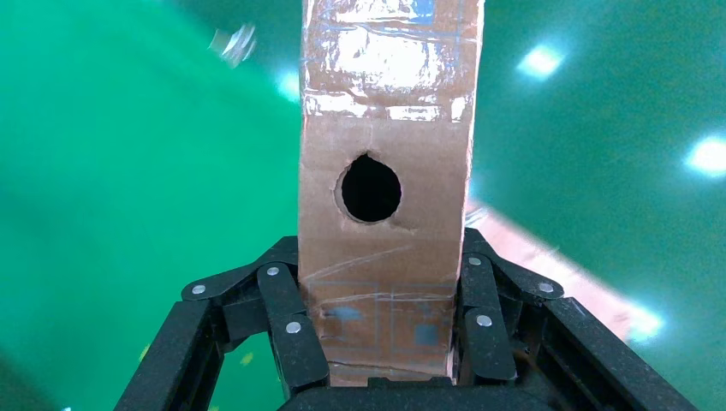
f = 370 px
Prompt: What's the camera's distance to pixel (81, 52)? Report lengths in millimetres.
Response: That's 588 millimetres.

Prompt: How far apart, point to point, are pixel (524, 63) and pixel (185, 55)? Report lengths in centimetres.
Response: Best guess: 51 centimetres.

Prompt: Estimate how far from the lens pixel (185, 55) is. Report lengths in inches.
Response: That's 23 inches.

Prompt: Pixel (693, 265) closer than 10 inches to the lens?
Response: nope

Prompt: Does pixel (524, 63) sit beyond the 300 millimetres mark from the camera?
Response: yep

